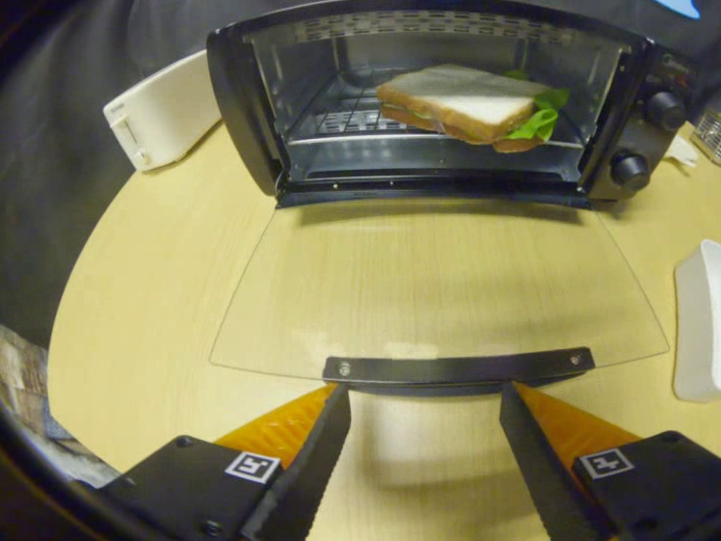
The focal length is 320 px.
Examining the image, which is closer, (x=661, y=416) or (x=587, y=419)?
(x=587, y=419)

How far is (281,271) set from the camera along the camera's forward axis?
0.236 meters

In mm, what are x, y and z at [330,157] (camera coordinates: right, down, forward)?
(-28, -104, 243)

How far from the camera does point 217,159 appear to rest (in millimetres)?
384

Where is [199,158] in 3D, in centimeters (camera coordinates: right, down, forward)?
(-25.2, -18.3, 40.2)

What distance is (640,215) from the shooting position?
0.215 meters

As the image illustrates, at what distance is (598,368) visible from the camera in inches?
5.63

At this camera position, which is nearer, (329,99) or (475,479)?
(475,479)

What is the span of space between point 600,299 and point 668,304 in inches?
2.70

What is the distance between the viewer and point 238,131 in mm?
196

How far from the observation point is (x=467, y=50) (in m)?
0.275

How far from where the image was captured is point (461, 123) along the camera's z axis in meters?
0.171

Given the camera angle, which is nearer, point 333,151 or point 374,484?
point 374,484

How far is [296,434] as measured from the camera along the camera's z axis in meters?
0.100

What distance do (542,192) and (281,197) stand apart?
21.0cm

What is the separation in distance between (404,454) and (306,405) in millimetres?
65

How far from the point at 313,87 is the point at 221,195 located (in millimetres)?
164

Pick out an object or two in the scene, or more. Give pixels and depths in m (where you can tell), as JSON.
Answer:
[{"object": "round wooden table", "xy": [133, 291]}, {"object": "small wire holder", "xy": [716, 136]}, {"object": "black toaster oven", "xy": [635, 131], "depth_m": 0.138}, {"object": "sandwich", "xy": [471, 104], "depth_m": 0.169}, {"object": "white toaster", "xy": [163, 111]}, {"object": "white rectangular dish", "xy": [714, 321]}]
